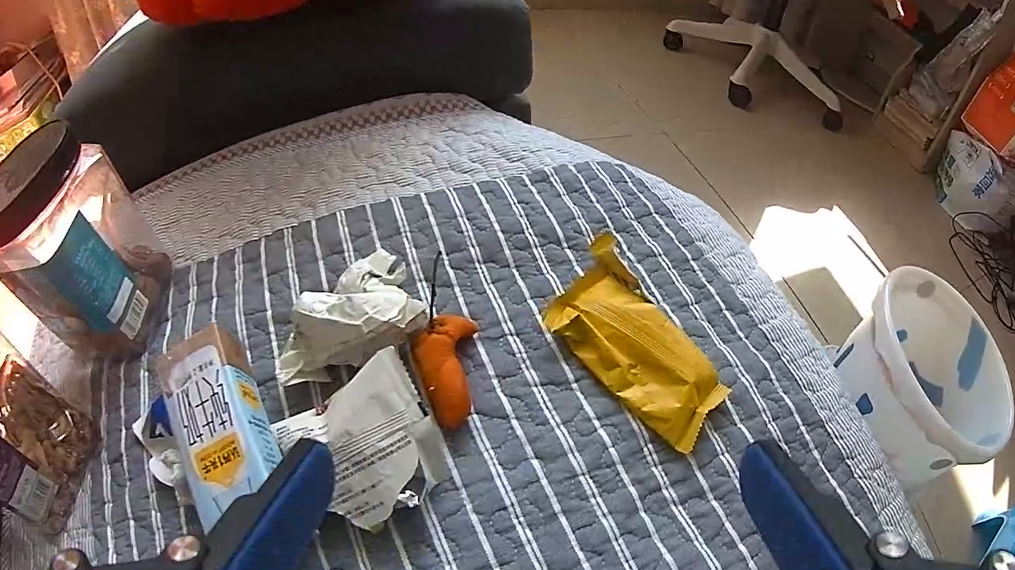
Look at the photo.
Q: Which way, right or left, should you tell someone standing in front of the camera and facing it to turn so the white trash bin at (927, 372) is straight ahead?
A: Left.
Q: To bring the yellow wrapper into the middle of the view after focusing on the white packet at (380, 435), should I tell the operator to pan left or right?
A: Right.
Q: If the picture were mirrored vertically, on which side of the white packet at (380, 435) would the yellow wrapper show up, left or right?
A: Right.
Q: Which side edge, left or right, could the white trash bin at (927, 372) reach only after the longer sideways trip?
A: Left.
